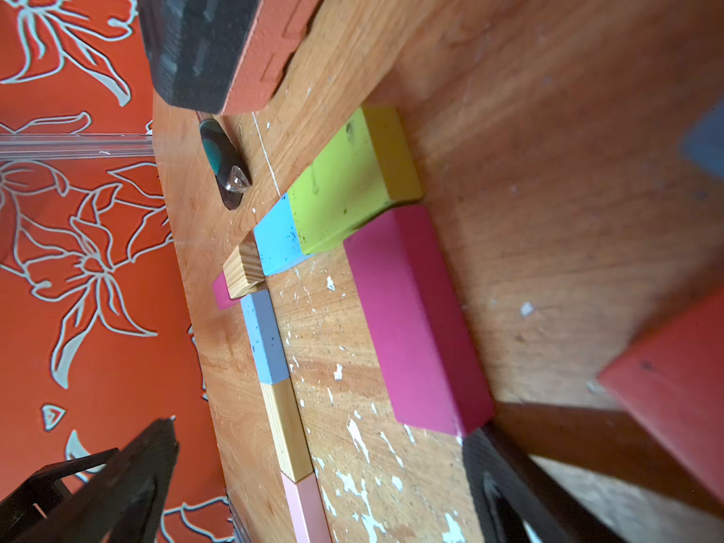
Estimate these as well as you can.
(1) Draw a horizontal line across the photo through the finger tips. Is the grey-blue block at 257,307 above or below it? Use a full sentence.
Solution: The grey-blue block at 257,307 appears above the finger tips in the photo.
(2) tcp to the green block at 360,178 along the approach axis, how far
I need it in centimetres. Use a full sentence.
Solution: Ignoring sideways offset, the green block at 360,178 is ahead of the fingertips along the gripper's pointing direction by 3.7 cm.
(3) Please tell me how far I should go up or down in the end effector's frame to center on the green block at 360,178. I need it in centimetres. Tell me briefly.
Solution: You'd move 6.3 cm up.
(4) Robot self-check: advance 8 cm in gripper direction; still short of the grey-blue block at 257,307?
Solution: Yep
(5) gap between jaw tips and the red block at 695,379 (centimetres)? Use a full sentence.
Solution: The red block at 695,379 is located 8.0 cm from the end effector's fingertips.
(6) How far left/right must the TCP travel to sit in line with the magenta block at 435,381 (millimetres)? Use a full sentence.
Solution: The side offset from the fingertips to the magenta block at 435,381 works out to 31 mm to the right.
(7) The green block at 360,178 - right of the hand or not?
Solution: Yep
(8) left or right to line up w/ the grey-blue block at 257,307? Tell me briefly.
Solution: The grey-blue block at 257,307 lies to the gripper's left.
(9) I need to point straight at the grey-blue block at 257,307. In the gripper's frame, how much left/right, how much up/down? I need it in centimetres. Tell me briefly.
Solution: Go 4.8 cm to the left and 4.4 cm down.
